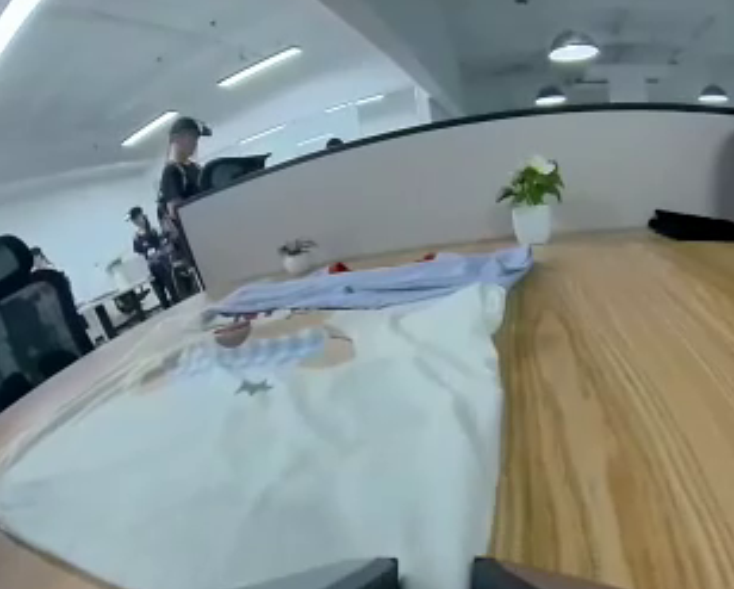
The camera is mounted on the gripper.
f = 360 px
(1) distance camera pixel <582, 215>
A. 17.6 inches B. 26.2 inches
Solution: B.
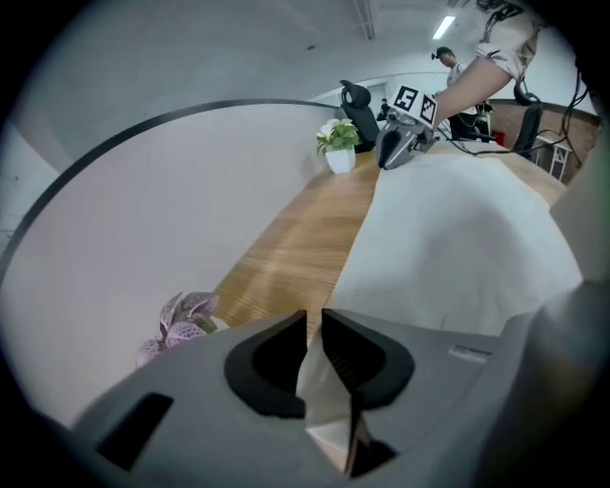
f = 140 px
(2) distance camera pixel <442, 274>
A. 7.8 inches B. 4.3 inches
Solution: B.
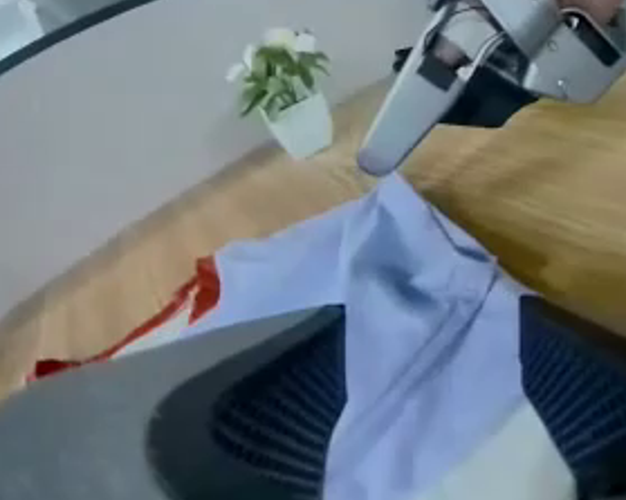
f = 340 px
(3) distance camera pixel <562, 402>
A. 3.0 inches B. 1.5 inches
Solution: A.
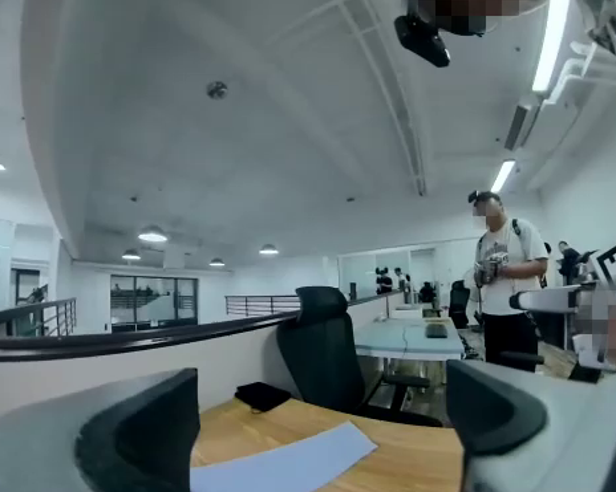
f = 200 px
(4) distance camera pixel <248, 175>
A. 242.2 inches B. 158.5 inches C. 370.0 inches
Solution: B.
